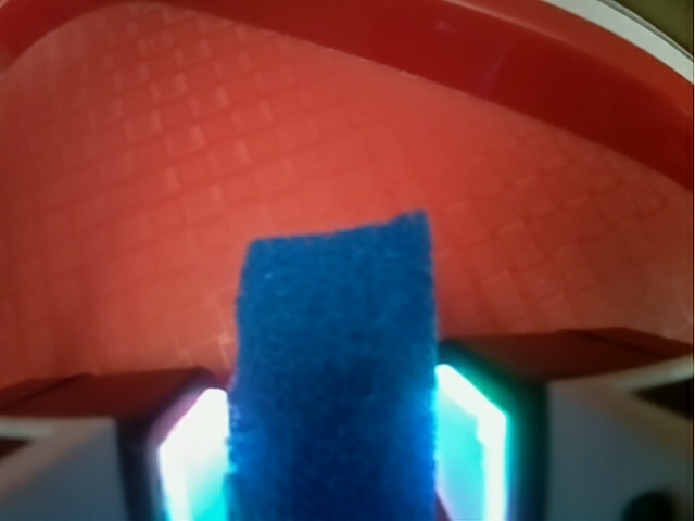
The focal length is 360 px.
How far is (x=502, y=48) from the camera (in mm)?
74

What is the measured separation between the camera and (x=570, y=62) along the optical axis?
70 millimetres

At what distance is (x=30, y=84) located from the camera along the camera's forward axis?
0.288 ft

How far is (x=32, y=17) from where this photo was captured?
0.09 metres

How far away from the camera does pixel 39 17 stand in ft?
0.30

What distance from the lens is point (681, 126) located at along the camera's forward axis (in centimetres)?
7.0
